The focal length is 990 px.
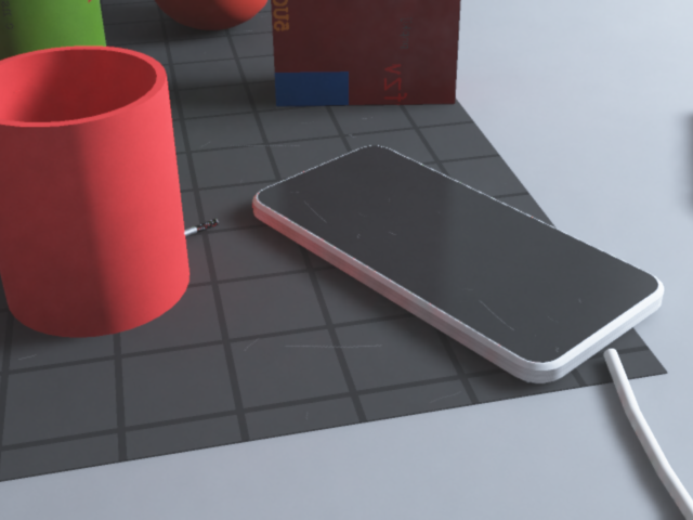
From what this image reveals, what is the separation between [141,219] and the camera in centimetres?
32.2

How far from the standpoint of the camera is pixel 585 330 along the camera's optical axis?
1.056 feet

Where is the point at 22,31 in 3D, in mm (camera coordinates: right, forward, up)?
(-124, 379, 87)

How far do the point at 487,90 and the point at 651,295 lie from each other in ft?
0.645

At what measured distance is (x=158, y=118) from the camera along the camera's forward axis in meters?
0.316

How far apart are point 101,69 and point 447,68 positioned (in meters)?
0.190

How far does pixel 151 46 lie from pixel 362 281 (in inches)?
10.47

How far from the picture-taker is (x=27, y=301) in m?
0.332

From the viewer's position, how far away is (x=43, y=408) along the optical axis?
305mm

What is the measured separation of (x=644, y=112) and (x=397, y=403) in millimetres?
248

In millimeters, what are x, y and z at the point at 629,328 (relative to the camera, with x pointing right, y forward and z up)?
(96, 333, -23)

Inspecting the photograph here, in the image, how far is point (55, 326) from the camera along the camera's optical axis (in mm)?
333

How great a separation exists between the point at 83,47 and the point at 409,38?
0.177 meters

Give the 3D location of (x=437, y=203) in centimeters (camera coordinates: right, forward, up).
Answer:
(3.6, 39.2, 2.3)

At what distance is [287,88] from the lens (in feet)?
1.585

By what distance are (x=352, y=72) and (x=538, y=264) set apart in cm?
16.9

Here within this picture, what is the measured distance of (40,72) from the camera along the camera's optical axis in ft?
1.128

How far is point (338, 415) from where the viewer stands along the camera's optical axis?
0.988ft
